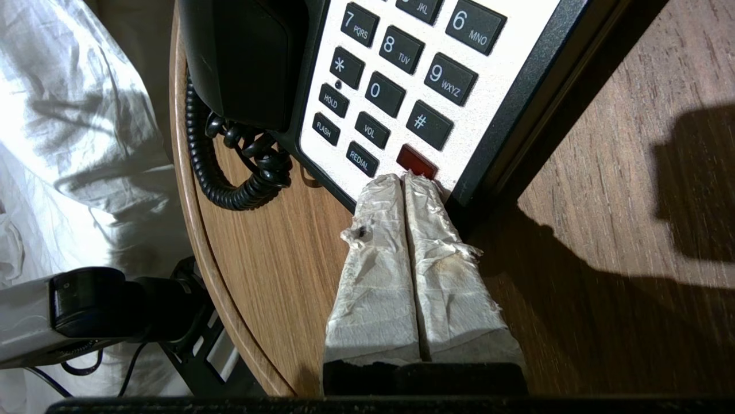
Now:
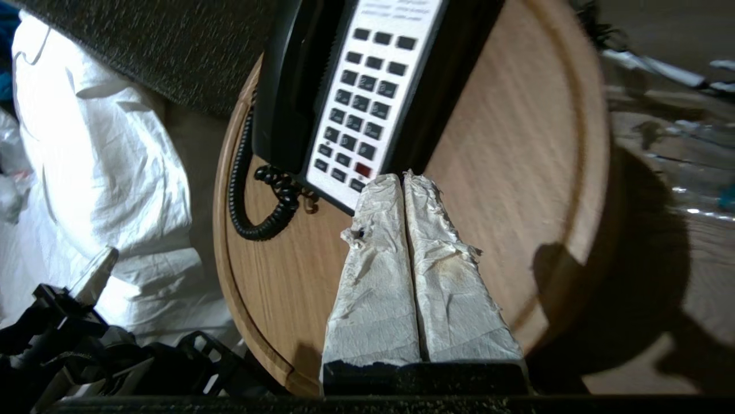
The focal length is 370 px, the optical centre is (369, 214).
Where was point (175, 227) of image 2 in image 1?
[143, 144]
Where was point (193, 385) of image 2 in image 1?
[195, 318]
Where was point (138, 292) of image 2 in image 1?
[114, 219]
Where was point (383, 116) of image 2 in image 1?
[485, 44]
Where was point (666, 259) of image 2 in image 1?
out of view
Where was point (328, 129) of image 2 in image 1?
[339, 52]
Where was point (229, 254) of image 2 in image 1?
[202, 211]
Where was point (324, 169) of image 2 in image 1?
[330, 137]
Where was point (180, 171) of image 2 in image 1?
[130, 68]
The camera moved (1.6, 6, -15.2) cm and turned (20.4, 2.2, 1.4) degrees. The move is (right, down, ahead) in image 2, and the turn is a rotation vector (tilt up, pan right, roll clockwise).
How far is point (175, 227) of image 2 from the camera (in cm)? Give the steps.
Match in image 1: (143, 144)
Lens distortion: small
Corrected for the turn = (143, 144) rotated by (-20.4, -2.2, -1.4) degrees = (123, 283)
Parallax in y = 283 - 227 = 56 px
Pixels from centre = 283 - 214 = 69 px
Depth = (focal length * move down - pixels from centre * move ahead) / parallax = (370 * 6 - 69 * (-15.2)) / 56 = (2220 - (-1048.8)) / 56 = 3268.8 / 56 = 58.4 cm
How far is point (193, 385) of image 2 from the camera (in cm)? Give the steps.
Match in image 1: (195, 318)
Lens distortion: small
Corrected for the turn = (195, 318) rotated by (-20.4, -2.2, -1.4) degrees = (146, 494)
Parallax in y = 494 - 385 = 109 px
Pixels from centre = 494 - 214 = 280 px
Depth = (focal length * move down - pixels from centre * move ahead) / parallax = (370 * 6 - 280 * (-15.2)) / 109 = (2220 - (-4256)) / 109 = 6476 / 109 = 59.4 cm
